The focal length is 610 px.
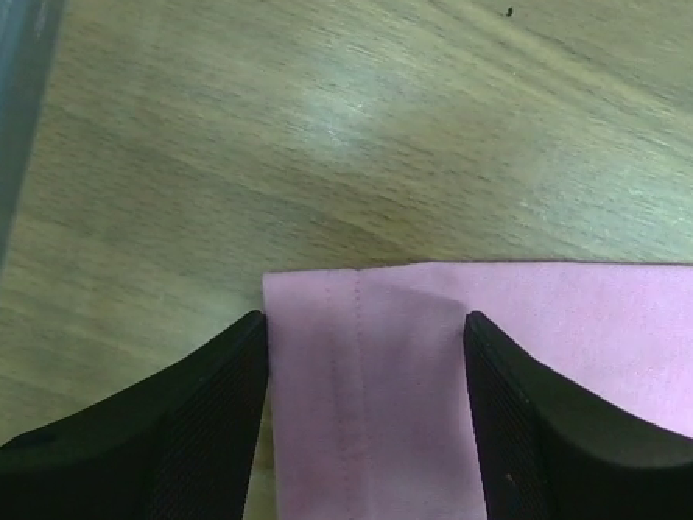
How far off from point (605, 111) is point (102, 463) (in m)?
0.130

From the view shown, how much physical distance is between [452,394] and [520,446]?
0.072 metres

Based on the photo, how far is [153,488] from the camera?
0.079 meters

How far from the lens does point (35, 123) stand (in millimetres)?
153

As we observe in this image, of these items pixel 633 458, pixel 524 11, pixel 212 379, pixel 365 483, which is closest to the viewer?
pixel 633 458

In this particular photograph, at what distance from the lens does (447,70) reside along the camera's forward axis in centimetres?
14.4

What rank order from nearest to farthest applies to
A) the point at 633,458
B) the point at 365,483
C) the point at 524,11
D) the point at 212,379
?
the point at 633,458
the point at 212,379
the point at 524,11
the point at 365,483

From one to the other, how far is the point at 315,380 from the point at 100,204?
0.069 meters

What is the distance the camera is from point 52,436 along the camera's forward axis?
0.259 feet

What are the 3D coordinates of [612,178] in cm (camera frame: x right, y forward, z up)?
(6.5, 14.5, 2.0)

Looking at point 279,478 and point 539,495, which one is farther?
point 279,478

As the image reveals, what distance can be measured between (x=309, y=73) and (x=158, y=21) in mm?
38

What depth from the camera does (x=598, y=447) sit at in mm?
68

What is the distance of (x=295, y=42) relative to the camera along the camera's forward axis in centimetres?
14.6

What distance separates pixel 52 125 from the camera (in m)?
0.153

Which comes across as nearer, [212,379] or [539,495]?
[539,495]

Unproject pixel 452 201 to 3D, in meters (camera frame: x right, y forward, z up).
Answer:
(0.026, 0.149, 0.014)

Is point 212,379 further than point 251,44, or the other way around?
point 251,44

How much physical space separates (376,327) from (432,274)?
0.020 m

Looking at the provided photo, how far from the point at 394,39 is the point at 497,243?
0.181ft

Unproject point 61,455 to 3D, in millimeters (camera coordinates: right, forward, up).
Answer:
(-31, 68, -21)

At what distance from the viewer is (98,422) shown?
8.5 centimetres

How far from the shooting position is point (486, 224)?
14.9 centimetres
